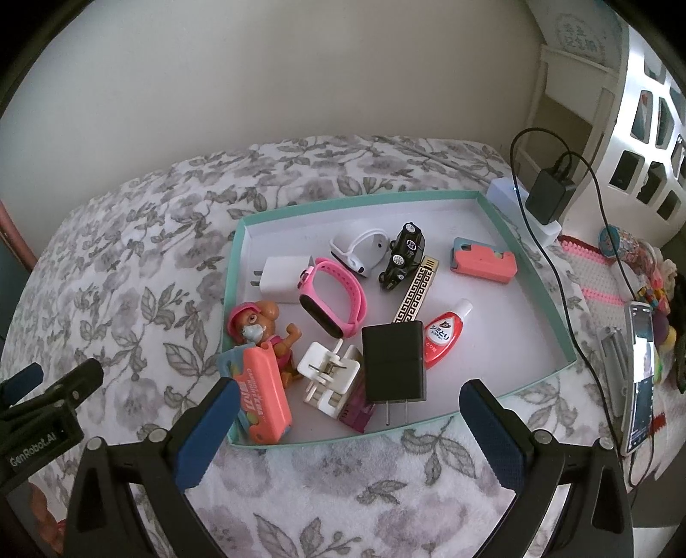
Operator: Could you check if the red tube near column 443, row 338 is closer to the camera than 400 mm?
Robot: Yes
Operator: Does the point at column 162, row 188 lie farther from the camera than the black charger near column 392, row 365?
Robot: Yes
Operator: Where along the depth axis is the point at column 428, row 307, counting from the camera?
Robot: 23.2 cm
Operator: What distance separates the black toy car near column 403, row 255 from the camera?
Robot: 22.5 cm
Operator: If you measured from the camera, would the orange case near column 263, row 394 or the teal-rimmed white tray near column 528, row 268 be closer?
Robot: The orange case
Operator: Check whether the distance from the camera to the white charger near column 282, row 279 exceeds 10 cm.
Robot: Yes
